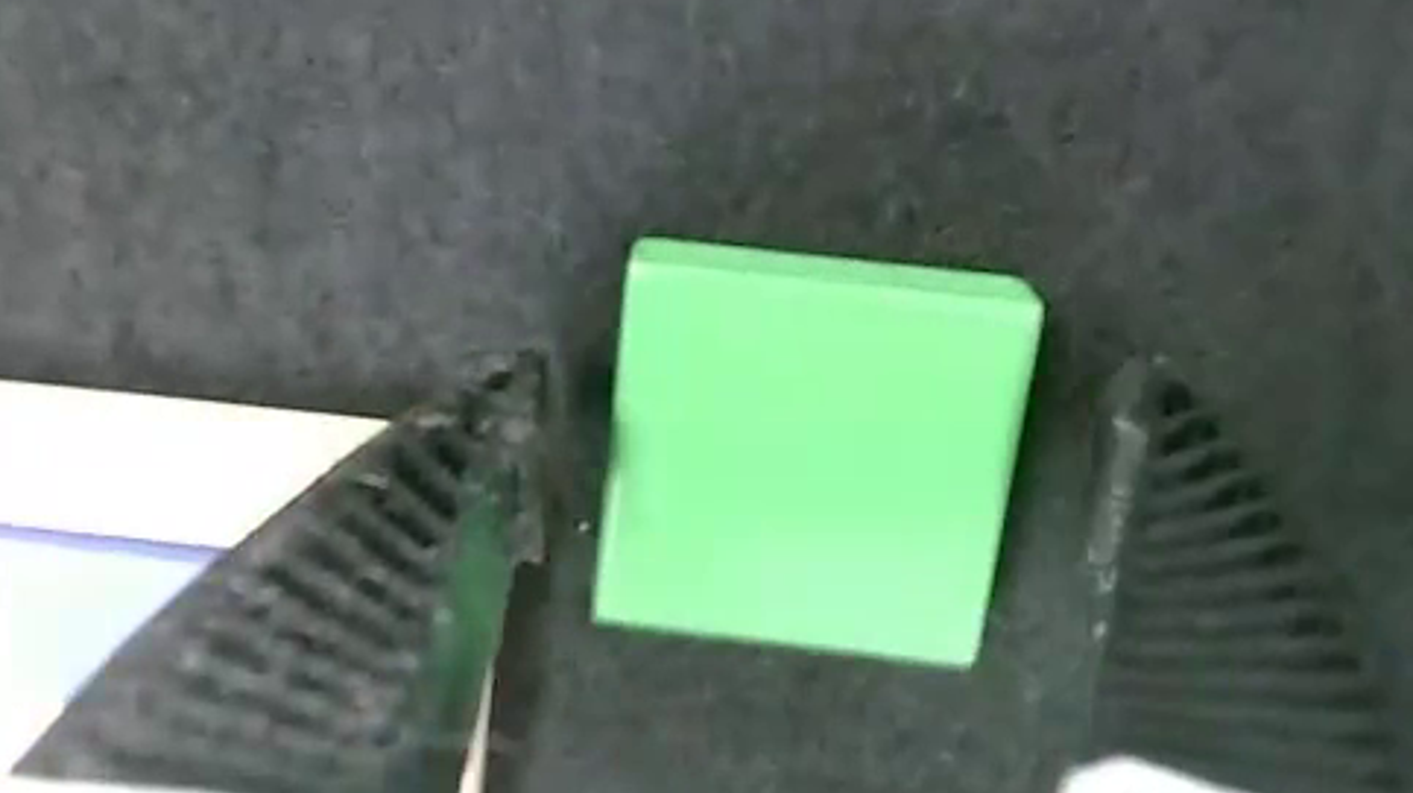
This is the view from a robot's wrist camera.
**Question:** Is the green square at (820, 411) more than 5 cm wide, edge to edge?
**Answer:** no

